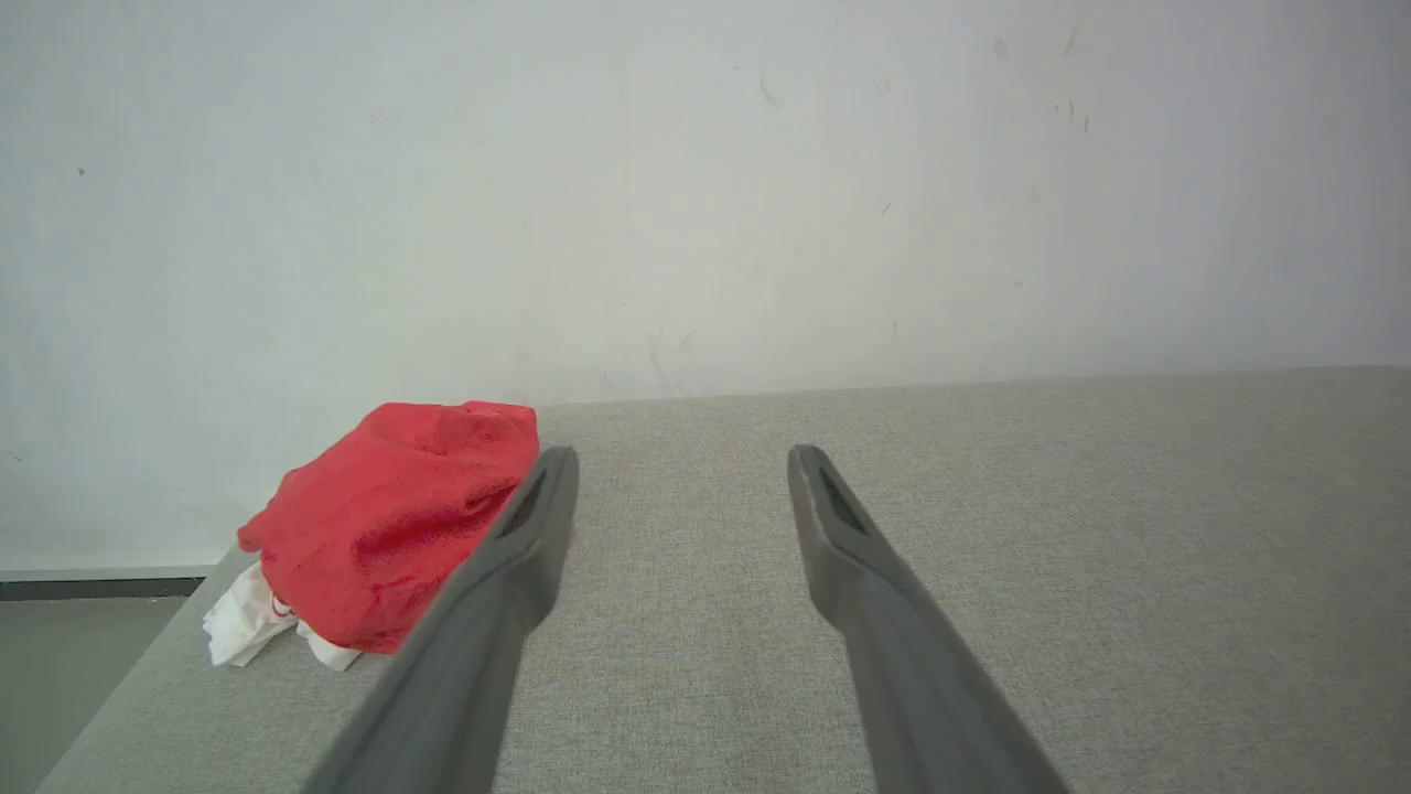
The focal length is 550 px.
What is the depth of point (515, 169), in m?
0.502
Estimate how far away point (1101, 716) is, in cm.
20.6
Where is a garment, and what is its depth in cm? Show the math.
Pixel: (379, 514)
Edge pixels: (299, 614), (460, 405)
Size in pixels = √((460 − 299)² + (614 − 405)²) = 264 px
Physical size ≈ 11.8 cm
Depth = focal length × physical size ÷ size in pixels = 550 × 11.8 ÷ 264 = 24.6 cm
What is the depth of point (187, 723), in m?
0.238
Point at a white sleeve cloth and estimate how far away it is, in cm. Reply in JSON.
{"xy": [247, 615], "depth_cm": 26.5}
